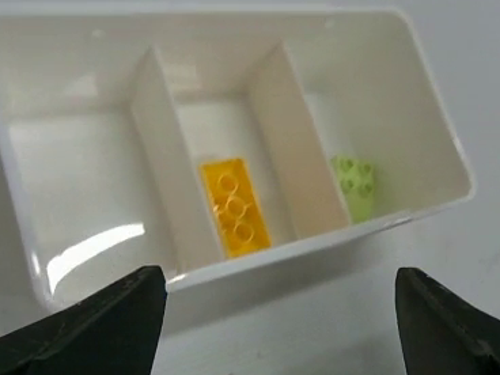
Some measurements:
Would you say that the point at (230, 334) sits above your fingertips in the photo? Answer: No
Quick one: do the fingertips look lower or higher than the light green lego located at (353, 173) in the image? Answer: Lower
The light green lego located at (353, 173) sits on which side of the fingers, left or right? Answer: Right
